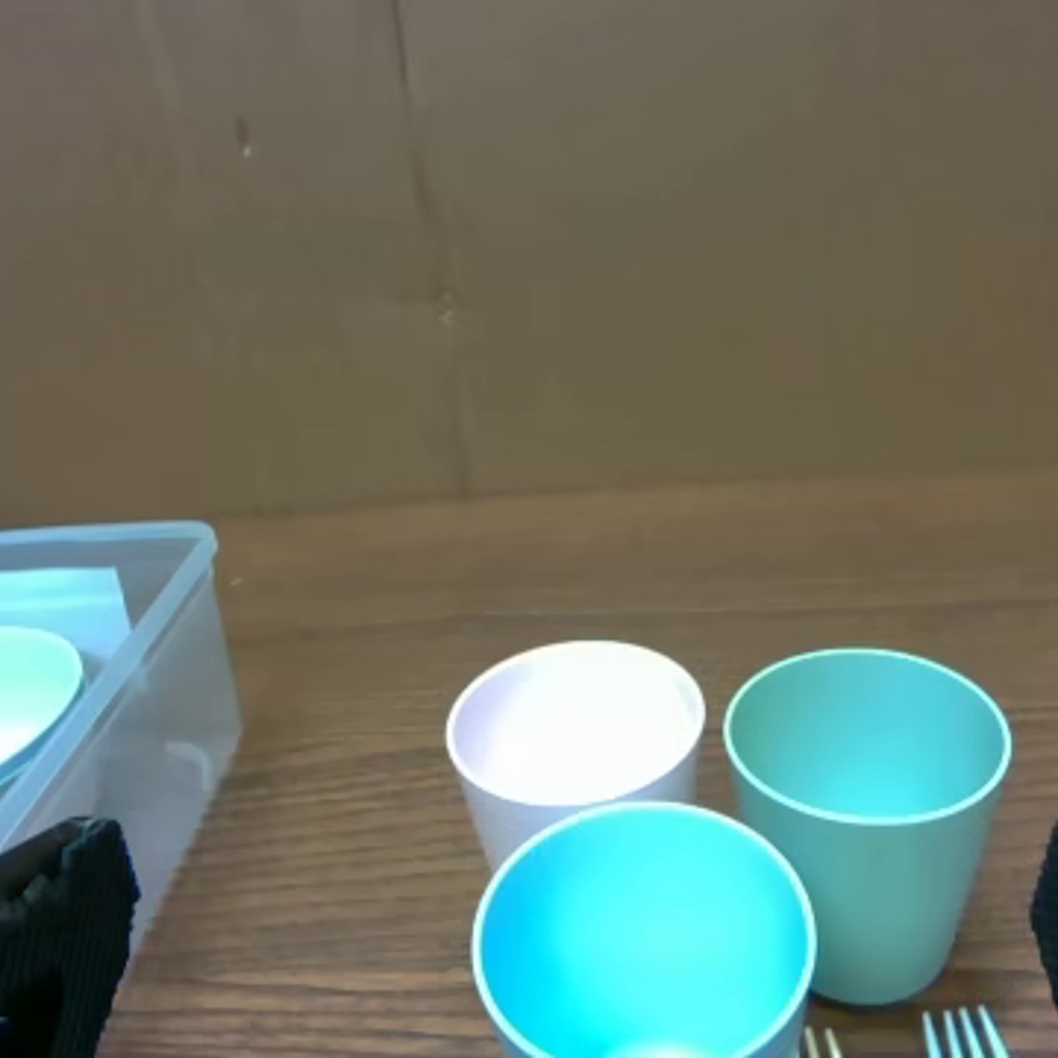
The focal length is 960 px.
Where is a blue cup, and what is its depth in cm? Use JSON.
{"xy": [648, 915], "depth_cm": 25.1}
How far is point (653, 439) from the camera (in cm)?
61.5
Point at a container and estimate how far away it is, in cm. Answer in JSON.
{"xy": [92, 583], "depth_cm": 40.2}
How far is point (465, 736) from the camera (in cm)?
29.0
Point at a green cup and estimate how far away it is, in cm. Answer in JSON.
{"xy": [862, 733], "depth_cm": 30.6}
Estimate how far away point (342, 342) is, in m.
0.60
